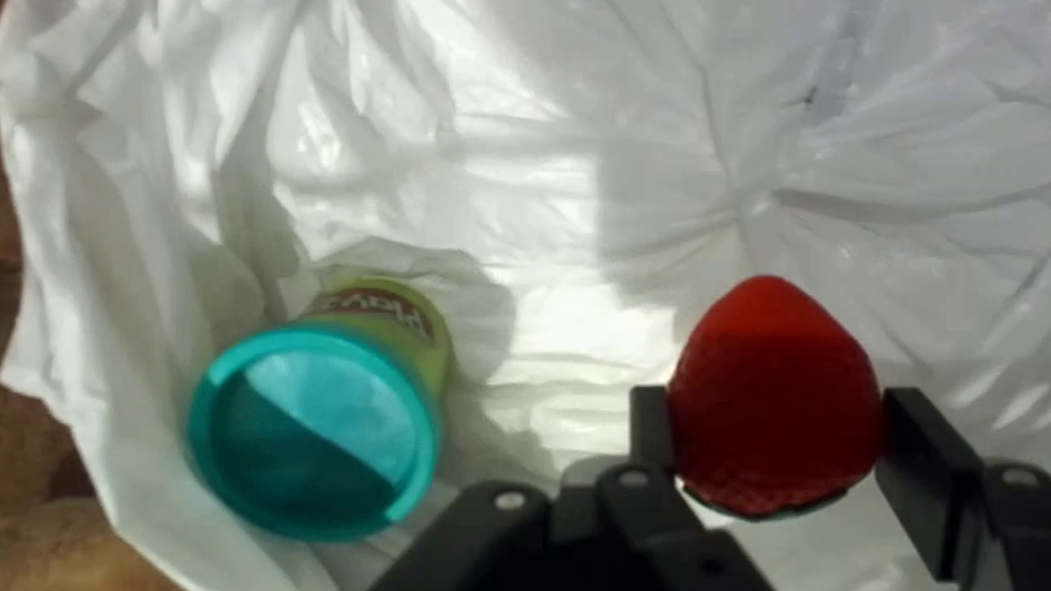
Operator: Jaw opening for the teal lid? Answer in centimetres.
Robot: ~5cm.
